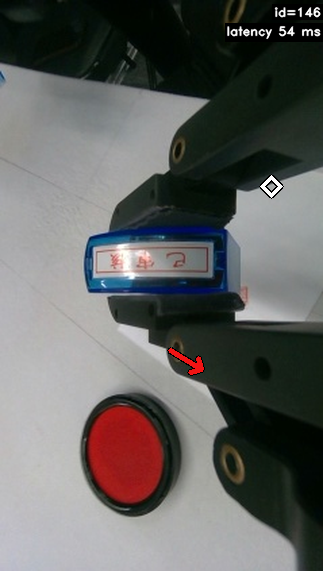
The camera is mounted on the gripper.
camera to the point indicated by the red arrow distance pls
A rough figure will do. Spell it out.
Seven centimetres.
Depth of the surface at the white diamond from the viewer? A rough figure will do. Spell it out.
Eighteen centimetres.
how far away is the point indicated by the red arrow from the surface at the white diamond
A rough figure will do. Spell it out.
Fifteen centimetres.
